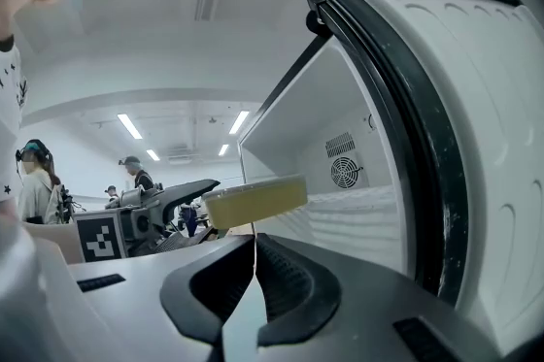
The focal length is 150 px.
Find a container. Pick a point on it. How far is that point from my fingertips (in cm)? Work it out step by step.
Where the fingertips would meet: pixel (248, 229), depth ≈ 10.7 cm
Container: pixel (255, 201), depth ≈ 17.8 cm
Forward = object depth - fingertip depth = 17.8 - 10.7 = 7.1 cm
Right of the fingertips ≈ 0.5 cm
Down from the fingertips ≈ -0.3 cm
Distance = √(forward² + right² + down²) = √(7.1² + 0.5² + (-0.3)²) = 7.1 cm
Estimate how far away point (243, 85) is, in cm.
164.9
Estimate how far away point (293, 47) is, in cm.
202.1
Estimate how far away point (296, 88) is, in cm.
21.9
